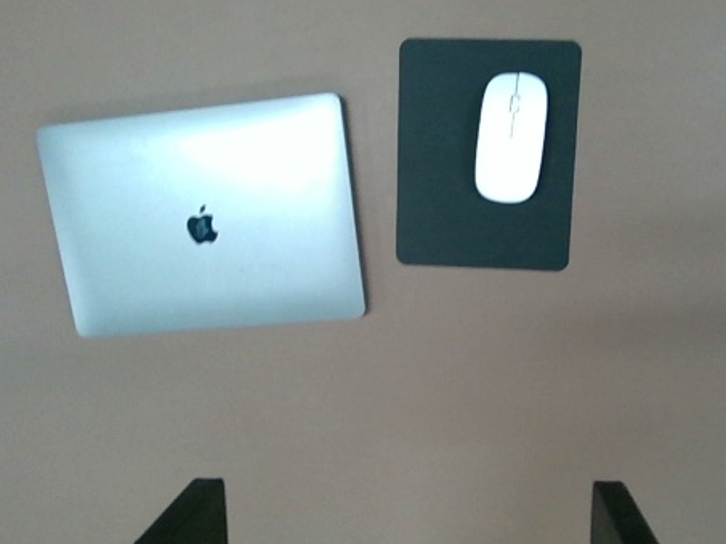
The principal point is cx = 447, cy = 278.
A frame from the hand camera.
**Question:** Tell me the coordinates of the laptop in the camera's frame of reference, where the axes are x forward, y left, z up, in cm.
**Answer:** 60.1, 23.7, 5.7

**Question:** Please provide the camera-relative position of the white mouse as an (x, y, z) triple in cm, using the convention x forward, y left, z up.
**Answer:** 54.7, -6.0, 15.4

